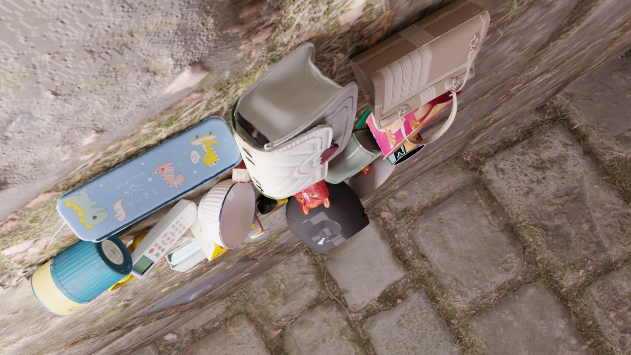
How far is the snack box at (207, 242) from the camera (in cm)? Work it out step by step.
Endpoints: (190, 226), (221, 255)
Physical span ~ 7.9 cm
Apparent span = sqrt((221 - 190)**2 + (255 - 226)**2) = 42 px
Focal length ~ 450 px
Distance = focal length * physical span / apparent span = 450 * 7.9 / 42 = 84.6 cm
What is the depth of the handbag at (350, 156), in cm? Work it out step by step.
Endpoints: (324, 179), (376, 141)
Physical span ~ 13.6 cm
Apparent span = sqrt((376 - 324)**2 + (179 - 141)**2) = 64 px
Distance = focal length * physical span / apparent span = 450 * 13.6 / 64 = 95.6 cm
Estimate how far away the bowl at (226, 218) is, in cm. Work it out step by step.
Endpoints: (227, 179), (227, 248)
Physical span ~ 11.7 cm
Apparent span = 248 - 179 = 69 px
Distance = focal length * physical span / apparent span = 450 * 11.7 / 69 = 76.3 cm
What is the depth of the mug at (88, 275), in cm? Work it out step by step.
Endpoints: (38, 301), (124, 243)
Physical span ~ 15.2 cm
Apparent span = sqrt((124 - 38)**2 + (301 - 243)**2) = 104 px
Distance = focal length * physical span / apparent span = 450 * 15.2 / 104 = 65.8 cm
